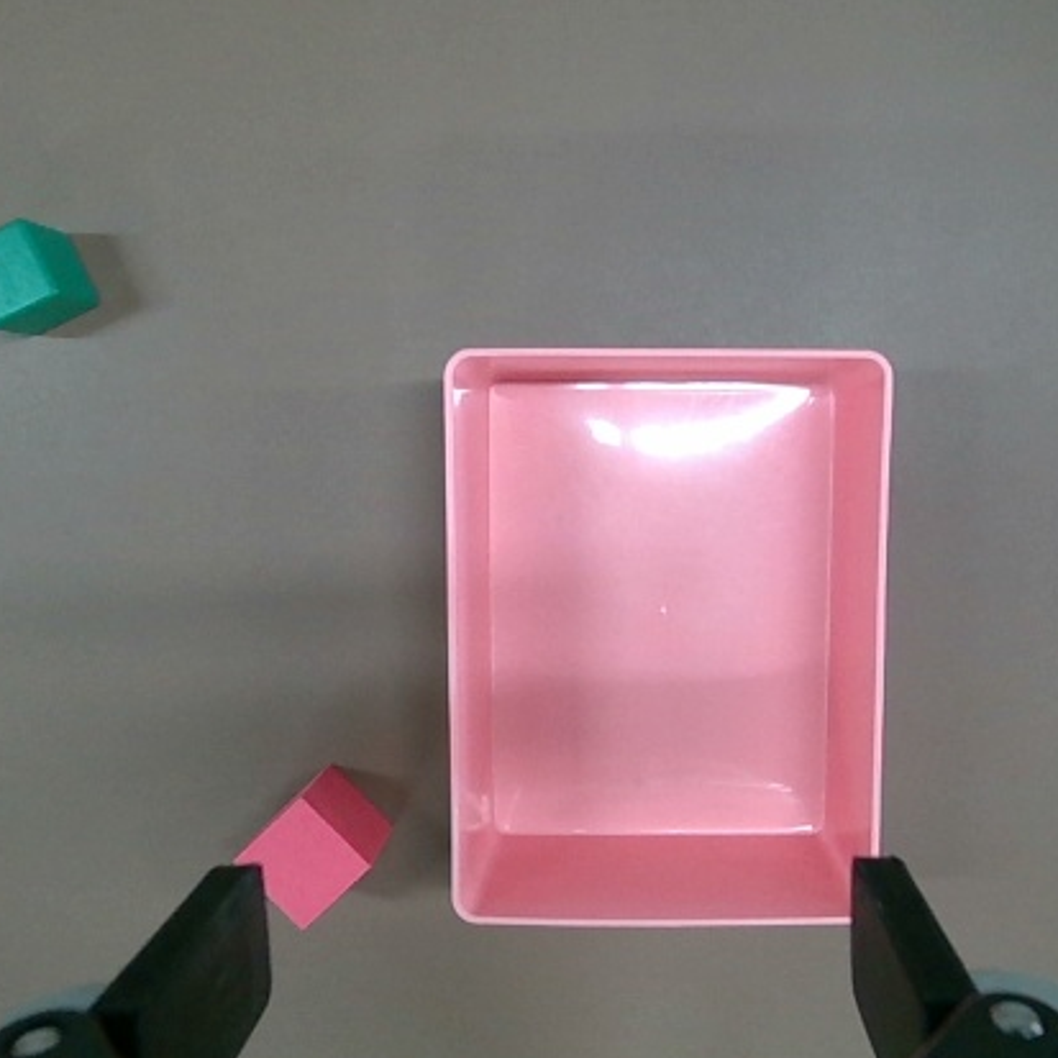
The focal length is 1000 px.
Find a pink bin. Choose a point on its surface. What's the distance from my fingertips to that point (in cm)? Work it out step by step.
Where the fingertips would meet: at (560, 877), depth ~ 16.4 cm
Pink bin: at (667, 513), depth ~ 63.1 cm
Forward = object depth - fingertip depth = 63.1 - 16.4 = 46.7 cm
Right of the fingertips ~ 3.7 cm
Down from the fingertips ~ -6.2 cm
Total distance = sqrt(forward**2 + right**2 + down**2) = sqrt(46.7**2 + 3.7**2 + (-6.2)**2) = 47.3 cm
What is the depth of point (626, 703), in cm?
64.2
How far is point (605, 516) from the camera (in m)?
0.631
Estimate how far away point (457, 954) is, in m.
0.659
